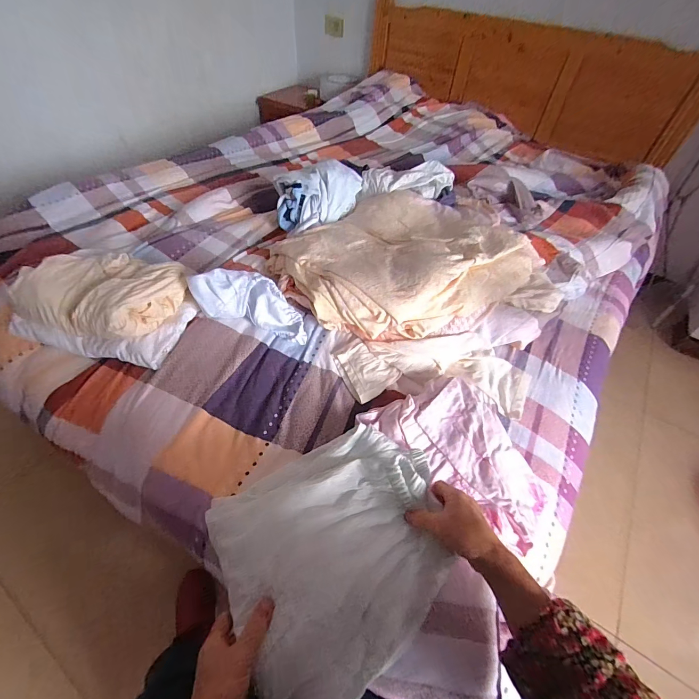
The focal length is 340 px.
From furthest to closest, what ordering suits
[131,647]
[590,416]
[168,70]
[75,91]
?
[168,70], [75,91], [131,647], [590,416]

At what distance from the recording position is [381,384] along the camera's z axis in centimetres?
63.1

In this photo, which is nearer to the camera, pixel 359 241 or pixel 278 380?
pixel 278 380

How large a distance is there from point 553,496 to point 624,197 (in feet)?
3.137

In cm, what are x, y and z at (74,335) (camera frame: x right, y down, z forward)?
(-50.2, -2.6, 62.7)

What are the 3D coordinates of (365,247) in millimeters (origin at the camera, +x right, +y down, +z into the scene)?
(37, -231, 778)

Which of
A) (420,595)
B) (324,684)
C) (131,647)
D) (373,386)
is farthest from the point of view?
(131,647)

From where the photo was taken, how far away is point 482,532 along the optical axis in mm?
398

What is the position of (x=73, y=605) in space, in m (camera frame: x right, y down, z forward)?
(-0.654, 0.608, 0.815)

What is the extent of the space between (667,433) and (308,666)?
1.416 m

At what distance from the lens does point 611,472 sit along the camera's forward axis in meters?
1.086

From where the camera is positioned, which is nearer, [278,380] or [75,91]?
[278,380]

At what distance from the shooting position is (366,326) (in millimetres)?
650

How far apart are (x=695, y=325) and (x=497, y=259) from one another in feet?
3.974

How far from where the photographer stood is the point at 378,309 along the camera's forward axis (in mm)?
653

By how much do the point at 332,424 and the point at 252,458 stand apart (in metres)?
0.139

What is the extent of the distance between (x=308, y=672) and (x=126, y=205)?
1161 mm

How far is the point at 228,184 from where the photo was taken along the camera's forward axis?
3.478 ft

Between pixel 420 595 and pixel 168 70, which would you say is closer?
pixel 420 595

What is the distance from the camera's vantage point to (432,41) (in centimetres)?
155.2

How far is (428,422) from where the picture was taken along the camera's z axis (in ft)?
1.862

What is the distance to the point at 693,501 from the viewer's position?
3.514ft

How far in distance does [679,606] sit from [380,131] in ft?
5.954
